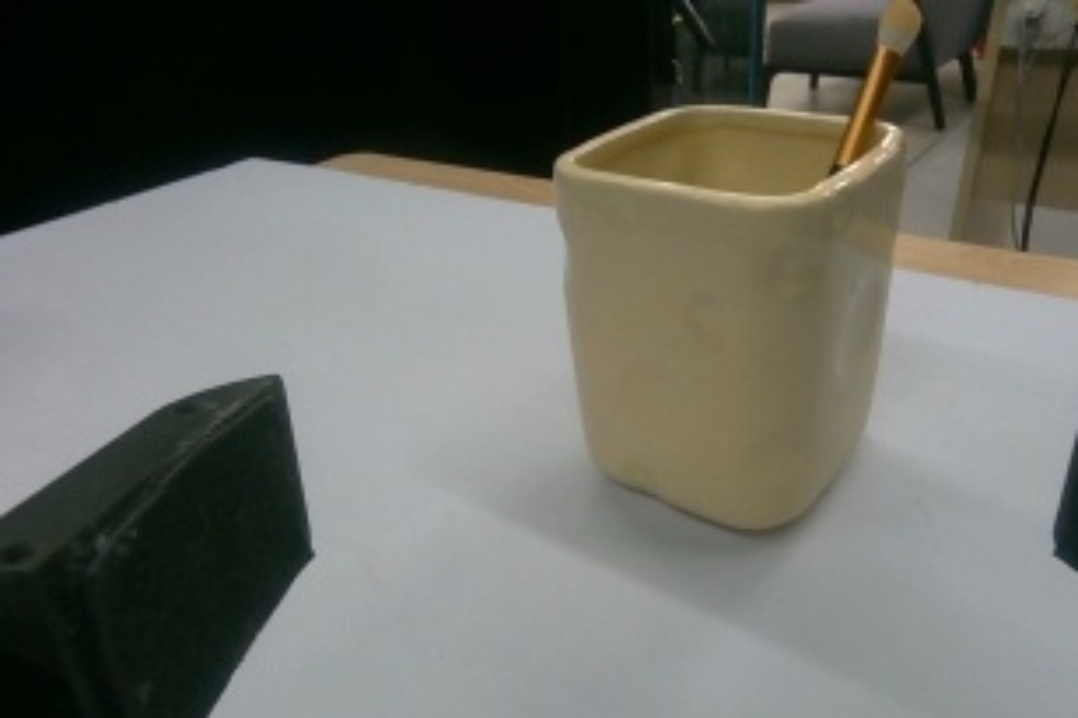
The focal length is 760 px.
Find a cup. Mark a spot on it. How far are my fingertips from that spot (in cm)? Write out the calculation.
Where the fingertips would meet: at (685, 464), depth ≈ 11.2 cm
Cup: at (726, 306), depth ≈ 19.6 cm
Forward = object depth - fingertip depth = 19.6 - 11.2 = 8.4 cm
Right of the fingertips ≈ 1.7 cm
Down from the fingertips ≈ -3.6 cm
Total distance = √(forward² + right² + down²) = √(8.4² + 1.7² + (-3.6)²) = 9.3 cm
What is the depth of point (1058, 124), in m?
1.320
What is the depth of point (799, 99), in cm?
348.0
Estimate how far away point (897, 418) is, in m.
0.293
